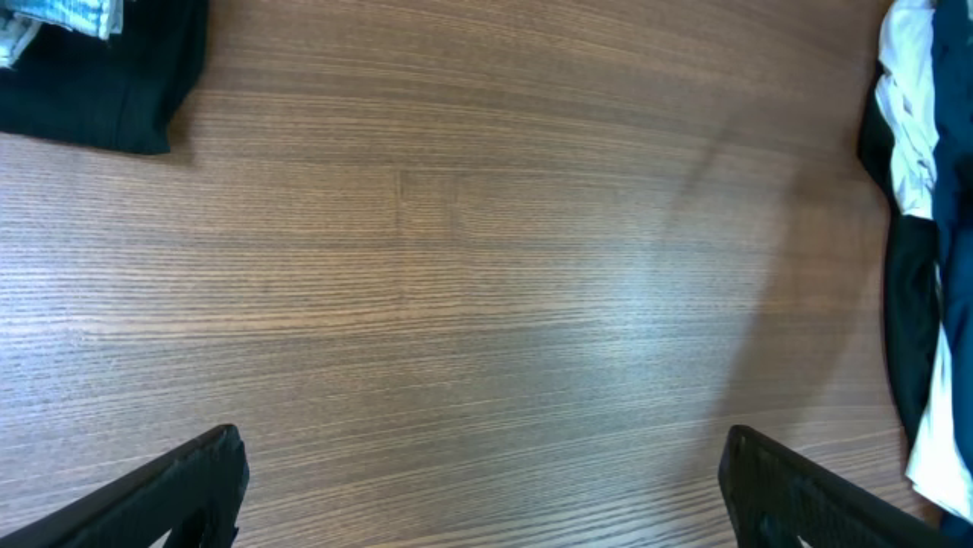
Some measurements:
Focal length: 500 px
The arm brings its fingertips to the black garment near (93, 92) by translating the gripper 18.5 centimetres left, 4.9 centimetres up and 17.2 centimetres forward.
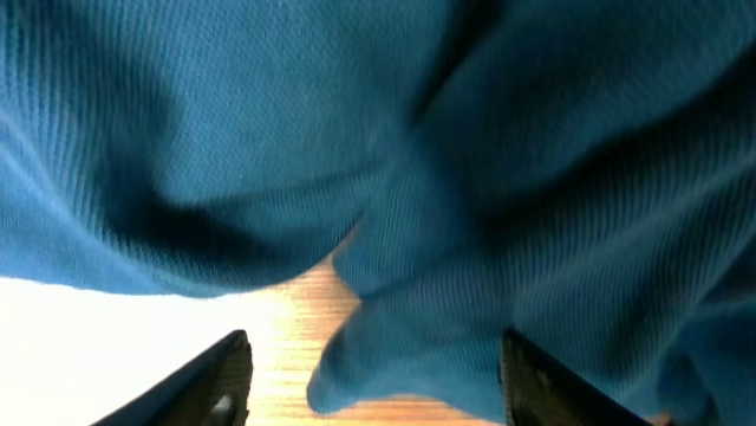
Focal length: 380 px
The arm brings its fingertips to the blue garment near (515, 135) by translating the gripper 3.8 centimetres right, 4.6 centimetres up and 3.1 centimetres forward.
